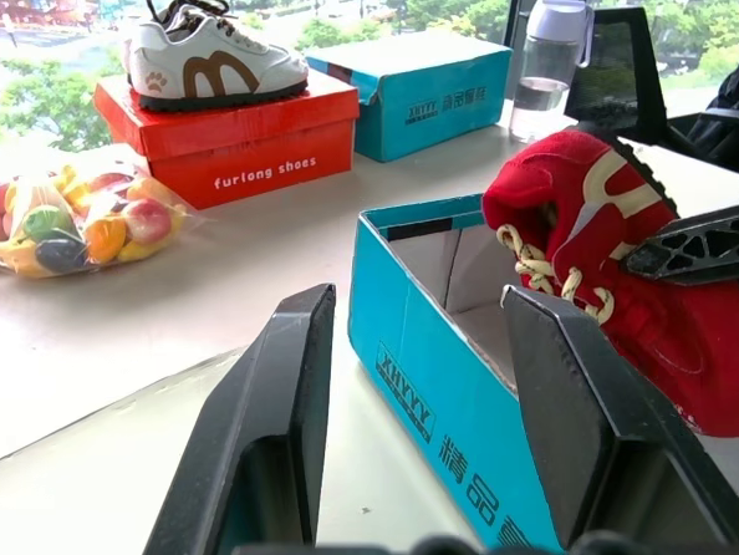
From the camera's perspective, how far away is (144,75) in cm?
35.9

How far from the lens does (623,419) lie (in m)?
0.062

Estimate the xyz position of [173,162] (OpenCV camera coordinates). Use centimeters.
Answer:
(-14.9, -8.8, 37.4)

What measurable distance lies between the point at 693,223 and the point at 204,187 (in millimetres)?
345

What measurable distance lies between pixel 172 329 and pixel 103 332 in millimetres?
39

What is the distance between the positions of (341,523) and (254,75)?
13.30 inches

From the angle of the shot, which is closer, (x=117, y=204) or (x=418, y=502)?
(x=418, y=502)

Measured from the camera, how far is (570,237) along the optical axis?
18.3cm

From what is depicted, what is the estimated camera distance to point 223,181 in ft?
1.341

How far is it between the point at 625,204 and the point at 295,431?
6.72 inches

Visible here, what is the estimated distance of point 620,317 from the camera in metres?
0.180

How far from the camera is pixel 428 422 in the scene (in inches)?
8.08

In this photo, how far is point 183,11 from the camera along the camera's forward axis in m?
0.370

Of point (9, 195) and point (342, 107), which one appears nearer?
point (9, 195)

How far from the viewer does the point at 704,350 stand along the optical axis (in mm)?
167

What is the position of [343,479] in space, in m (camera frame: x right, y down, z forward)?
(-0.011, 0.091, 0.219)

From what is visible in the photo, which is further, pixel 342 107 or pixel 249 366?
pixel 342 107

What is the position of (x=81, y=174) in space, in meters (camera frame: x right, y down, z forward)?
(-0.195, -0.070, 0.331)

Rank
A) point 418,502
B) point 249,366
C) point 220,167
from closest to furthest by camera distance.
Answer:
point 249,366 → point 418,502 → point 220,167

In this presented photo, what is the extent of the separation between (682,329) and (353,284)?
0.459ft

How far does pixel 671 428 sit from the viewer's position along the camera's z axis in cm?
6.2

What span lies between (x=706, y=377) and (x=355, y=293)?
149mm

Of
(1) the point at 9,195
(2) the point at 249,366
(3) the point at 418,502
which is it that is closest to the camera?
(2) the point at 249,366
